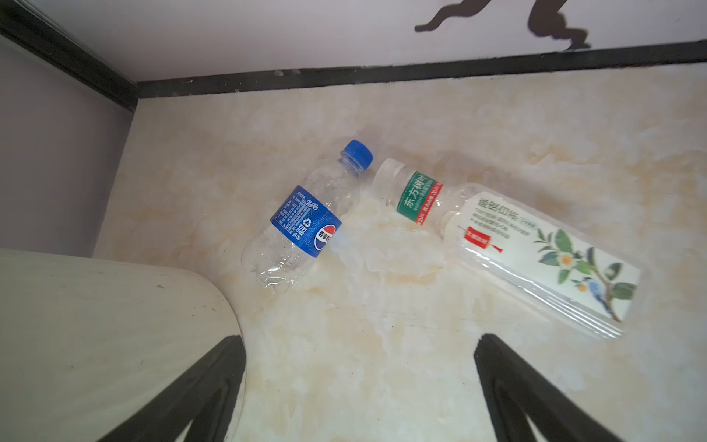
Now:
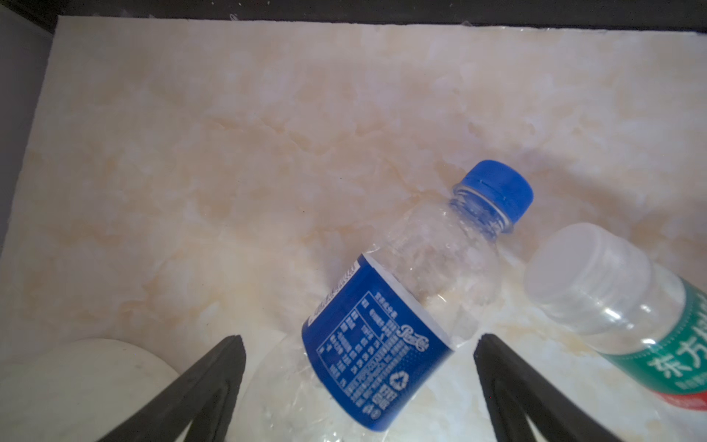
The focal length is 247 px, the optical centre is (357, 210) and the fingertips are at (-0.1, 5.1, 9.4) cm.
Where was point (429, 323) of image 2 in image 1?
[319, 199]
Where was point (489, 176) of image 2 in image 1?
[351, 146]
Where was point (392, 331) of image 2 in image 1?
[303, 203]
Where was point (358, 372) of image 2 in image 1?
[290, 220]
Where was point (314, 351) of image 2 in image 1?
[273, 219]
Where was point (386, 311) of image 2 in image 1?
[301, 197]
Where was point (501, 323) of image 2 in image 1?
[376, 223]
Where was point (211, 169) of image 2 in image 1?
[225, 169]
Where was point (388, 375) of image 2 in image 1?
[302, 220]
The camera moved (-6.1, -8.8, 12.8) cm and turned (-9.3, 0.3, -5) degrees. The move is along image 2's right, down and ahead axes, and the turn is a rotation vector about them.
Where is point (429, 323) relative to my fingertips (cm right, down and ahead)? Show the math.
In image 1: (319, 199)
Lens distortion: small
Corrected for the turn = (319, 199) rotated by (9.3, -0.3, 5) degrees = (320, 155)
Disparity in y = 155 - 323 = -168 px
Pixels from centre = 155 - 210 = -55 px
Depth = (focal length * move down - pixels from centre * move ahead) / disparity = (247 * (-8.8) - (-55) * 12.8) / (-168) = (-2173.6 - (-704)) / (-168) = -1469.6 / (-168) = 8.7 cm
Right of the camera ≈ 2.6 cm
Down from the camera ≈ 3.7 cm
From the fingertips = (right, down, depth) - fingertips = (2.6, 3.7, 8.7) - (-0.1, 5.1, 9.4) = (2.7, -1.4, -0.7) cm
Would closing now pinch that exact spot? maybe
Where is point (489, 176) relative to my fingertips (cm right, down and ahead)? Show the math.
In image 1: (351, 146)
Lens distortion: small
Corrected for the turn = (351, 146) rotated by (9.3, -0.3, 5) degrees = (357, 101)
Disparity in x = 357 - 489 = -132 px
Pixels from centre = 357 - 357 = 0 px
Depth = (focal length * move right - pixels from centre * move ahead) / disparity = (247 * (-6.1) - 0 * 12.8) / (-132) = (-1506.7 - 0) / (-132) = -1506.7 / (-132) = 11.4 cm
Right of the camera ≈ 6.1 cm
Down from the camera ≈ -1.4 cm
From the fingertips = (right, down, depth) - fingertips = (6.1, -1.4, 11.4) - (-0.1, 5.1, 9.4) = (6.2, -6.5, 2.0) cm
Would closing now pinch that exact spot? no
